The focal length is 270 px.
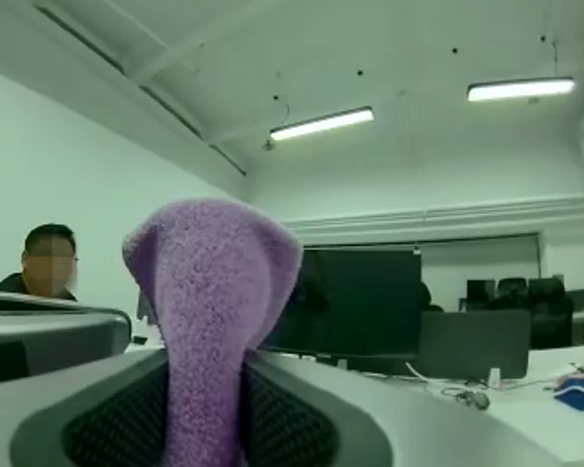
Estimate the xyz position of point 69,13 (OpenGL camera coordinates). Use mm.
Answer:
(-2187, 2437, -1713)

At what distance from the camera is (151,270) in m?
0.104

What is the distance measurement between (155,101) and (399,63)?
2897 mm

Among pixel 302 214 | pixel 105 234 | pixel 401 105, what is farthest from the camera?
pixel 302 214

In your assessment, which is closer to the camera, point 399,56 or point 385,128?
point 399,56

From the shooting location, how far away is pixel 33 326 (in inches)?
2.81

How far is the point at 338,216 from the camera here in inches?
152.97

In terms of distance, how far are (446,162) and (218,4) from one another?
3293 millimetres

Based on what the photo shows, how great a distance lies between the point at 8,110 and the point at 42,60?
705 millimetres

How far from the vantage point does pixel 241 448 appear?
0.088m

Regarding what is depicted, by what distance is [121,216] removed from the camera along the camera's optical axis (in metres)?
2.407

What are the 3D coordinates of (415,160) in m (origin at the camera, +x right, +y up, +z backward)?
(1.717, 0.952, -3.713)

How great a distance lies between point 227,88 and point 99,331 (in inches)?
142.76

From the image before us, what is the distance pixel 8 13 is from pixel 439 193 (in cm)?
531.5

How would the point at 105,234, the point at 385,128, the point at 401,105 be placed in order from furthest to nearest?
1. the point at 385,128
2. the point at 401,105
3. the point at 105,234

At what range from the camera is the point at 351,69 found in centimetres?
284.5

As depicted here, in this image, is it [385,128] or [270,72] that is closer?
[270,72]

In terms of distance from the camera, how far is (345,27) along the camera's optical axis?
2.338 meters

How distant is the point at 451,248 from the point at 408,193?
2.948 feet

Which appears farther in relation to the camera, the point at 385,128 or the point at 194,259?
the point at 385,128

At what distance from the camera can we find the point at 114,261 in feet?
7.511

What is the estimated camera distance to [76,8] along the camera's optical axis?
5.540ft

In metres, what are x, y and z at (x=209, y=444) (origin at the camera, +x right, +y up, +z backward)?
(-0.024, -0.075, -0.080)
